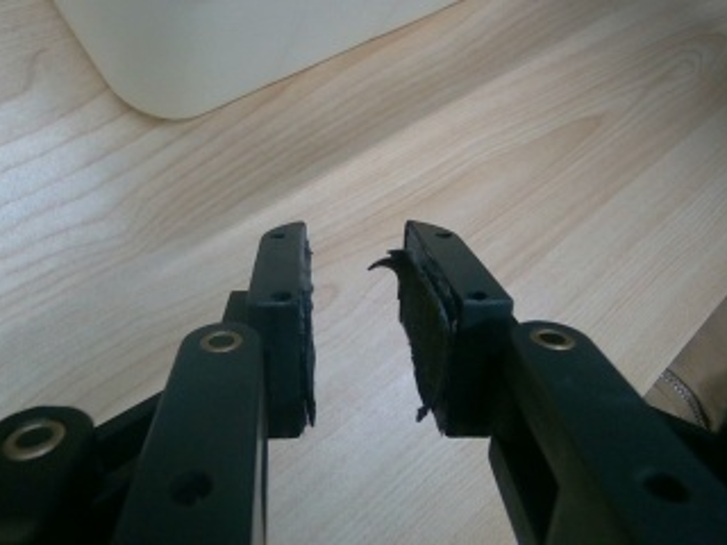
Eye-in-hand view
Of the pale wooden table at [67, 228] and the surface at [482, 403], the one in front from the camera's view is the surface at [482, 403].
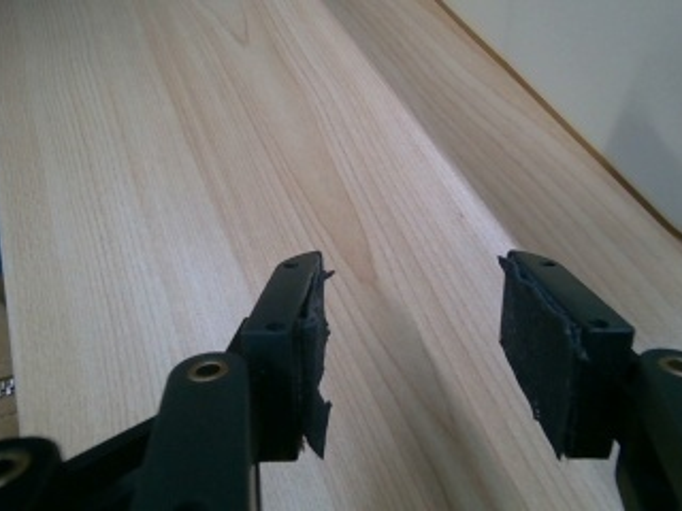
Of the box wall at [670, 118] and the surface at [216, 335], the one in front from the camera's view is the box wall at [670, 118].
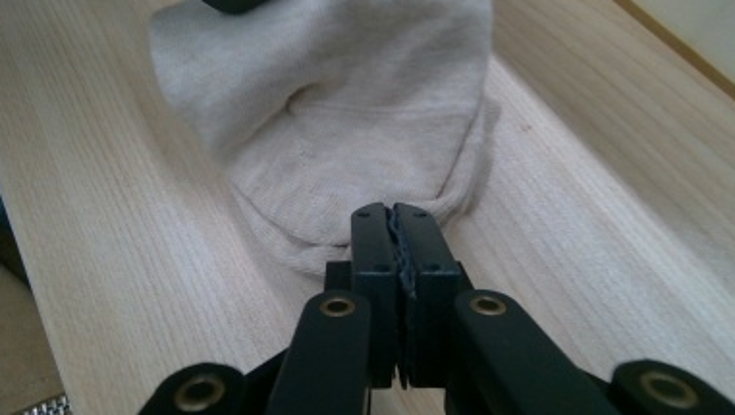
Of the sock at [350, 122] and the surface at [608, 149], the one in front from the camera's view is the sock at [350, 122].
